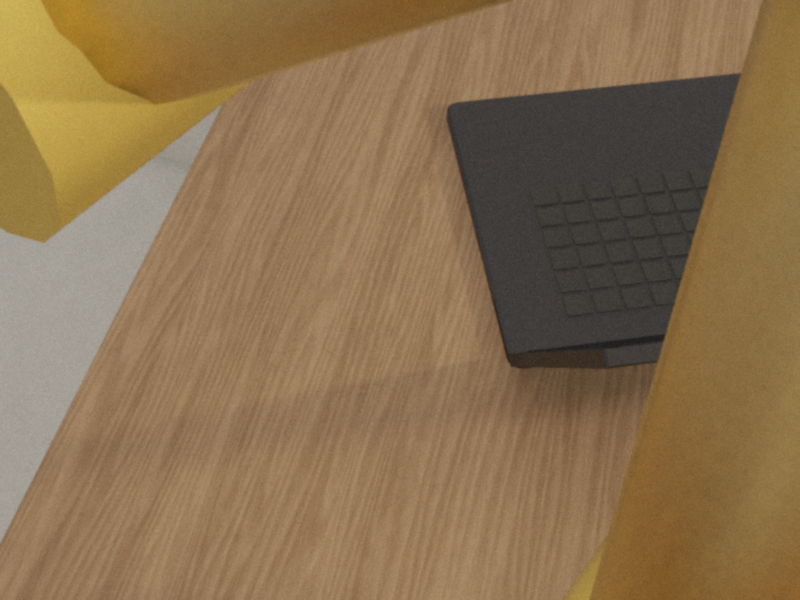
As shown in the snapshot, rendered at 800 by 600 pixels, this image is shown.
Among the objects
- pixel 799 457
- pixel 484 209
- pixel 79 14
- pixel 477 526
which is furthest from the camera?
pixel 484 209

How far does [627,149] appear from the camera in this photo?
2.442ft

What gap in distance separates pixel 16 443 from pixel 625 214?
931 mm

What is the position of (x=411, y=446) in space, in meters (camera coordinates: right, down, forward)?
(0.007, 0.086, 0.611)

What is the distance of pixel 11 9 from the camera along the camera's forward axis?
0.810 ft

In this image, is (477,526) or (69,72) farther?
(477,526)

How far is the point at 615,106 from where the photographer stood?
77.2cm

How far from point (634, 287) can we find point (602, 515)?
0.157 metres

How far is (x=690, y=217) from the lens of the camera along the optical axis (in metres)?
0.703

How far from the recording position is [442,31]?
846 millimetres

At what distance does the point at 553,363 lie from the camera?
20.44 inches

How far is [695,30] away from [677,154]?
0.526ft

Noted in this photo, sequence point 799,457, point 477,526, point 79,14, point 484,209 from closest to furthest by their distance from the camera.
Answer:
1. point 799,457
2. point 79,14
3. point 477,526
4. point 484,209

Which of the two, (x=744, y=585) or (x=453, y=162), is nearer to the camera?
(x=744, y=585)

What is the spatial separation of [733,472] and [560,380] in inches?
16.26

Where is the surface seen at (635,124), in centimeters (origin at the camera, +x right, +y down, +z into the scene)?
(17.2, -12.8, 76.0)

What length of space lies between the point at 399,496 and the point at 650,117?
352 millimetres

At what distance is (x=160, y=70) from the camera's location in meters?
0.252

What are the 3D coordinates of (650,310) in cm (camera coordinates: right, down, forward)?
(15.8, 0.7, 65.6)

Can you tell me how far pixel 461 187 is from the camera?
2.424 ft

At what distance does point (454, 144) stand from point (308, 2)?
0.558m

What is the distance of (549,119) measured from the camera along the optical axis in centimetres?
76.4

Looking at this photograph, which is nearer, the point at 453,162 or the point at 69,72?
the point at 69,72
